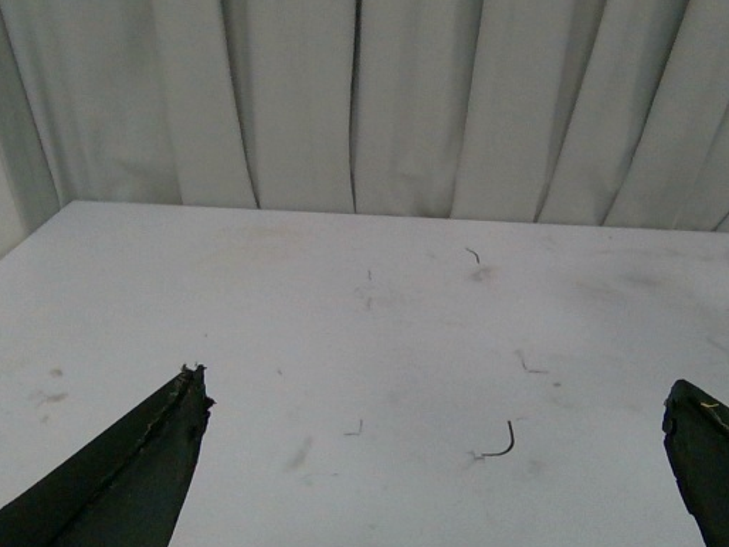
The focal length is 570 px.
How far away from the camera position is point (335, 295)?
55.5 cm

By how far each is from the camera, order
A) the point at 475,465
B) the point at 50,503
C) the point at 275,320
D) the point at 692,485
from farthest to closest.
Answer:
1. the point at 275,320
2. the point at 475,465
3. the point at 692,485
4. the point at 50,503

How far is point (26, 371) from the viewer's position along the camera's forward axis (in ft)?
1.500

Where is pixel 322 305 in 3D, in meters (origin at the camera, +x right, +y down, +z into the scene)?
(-0.039, 0.030, 0.542)

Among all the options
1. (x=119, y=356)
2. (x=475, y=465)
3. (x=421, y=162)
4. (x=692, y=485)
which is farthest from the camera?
(x=421, y=162)

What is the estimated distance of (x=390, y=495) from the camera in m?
0.367

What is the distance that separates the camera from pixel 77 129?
64.3 centimetres

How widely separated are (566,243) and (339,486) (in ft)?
1.371

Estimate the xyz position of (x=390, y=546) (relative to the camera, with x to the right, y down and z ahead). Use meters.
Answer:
(0.016, 0.161, 0.337)

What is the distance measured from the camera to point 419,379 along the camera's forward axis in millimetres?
459

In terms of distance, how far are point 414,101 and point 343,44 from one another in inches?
3.71

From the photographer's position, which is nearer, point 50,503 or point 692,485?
point 50,503

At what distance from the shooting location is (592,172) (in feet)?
2.097

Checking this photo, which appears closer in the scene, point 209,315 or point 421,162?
point 209,315

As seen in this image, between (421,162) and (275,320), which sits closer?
(275,320)

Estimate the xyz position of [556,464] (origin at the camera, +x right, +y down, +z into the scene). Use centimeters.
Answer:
(13.3, 13.2, 39.0)

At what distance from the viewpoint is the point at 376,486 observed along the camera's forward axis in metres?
0.372

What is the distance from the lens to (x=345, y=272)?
1.935 ft

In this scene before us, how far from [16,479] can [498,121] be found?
0.522 m

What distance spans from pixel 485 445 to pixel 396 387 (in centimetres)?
8.4

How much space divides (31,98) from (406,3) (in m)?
0.414

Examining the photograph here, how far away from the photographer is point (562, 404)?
0.438 metres

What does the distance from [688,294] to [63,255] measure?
2.163ft
